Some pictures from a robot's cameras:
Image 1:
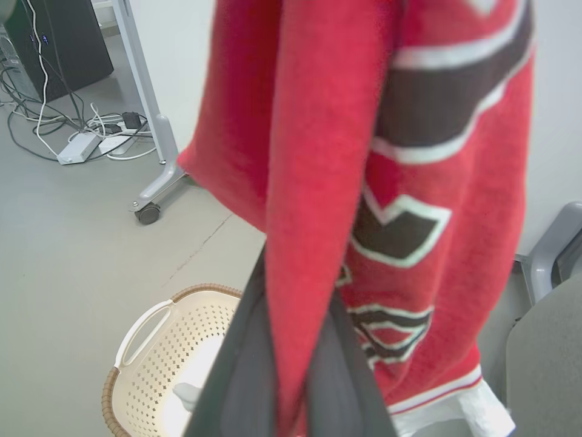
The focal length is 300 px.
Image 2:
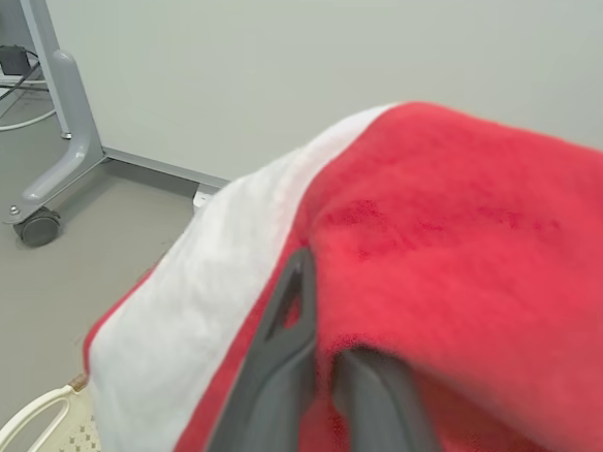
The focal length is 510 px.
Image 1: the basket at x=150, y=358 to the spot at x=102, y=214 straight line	57 cm.
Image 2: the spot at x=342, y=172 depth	9 cm.
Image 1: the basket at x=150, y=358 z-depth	45 cm.
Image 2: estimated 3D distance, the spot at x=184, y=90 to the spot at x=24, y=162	44 cm.
